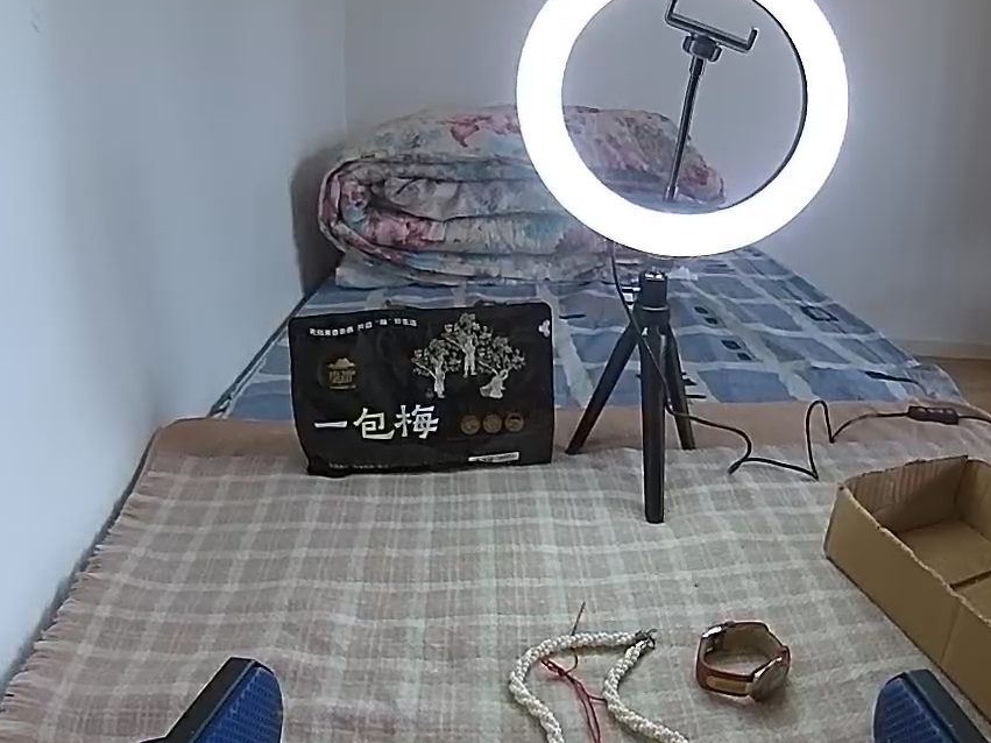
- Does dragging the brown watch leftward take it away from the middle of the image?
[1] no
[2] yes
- [1] no
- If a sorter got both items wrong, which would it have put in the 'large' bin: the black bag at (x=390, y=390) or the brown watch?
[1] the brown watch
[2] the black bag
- [1] the brown watch
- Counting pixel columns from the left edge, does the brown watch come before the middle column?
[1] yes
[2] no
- [2] no
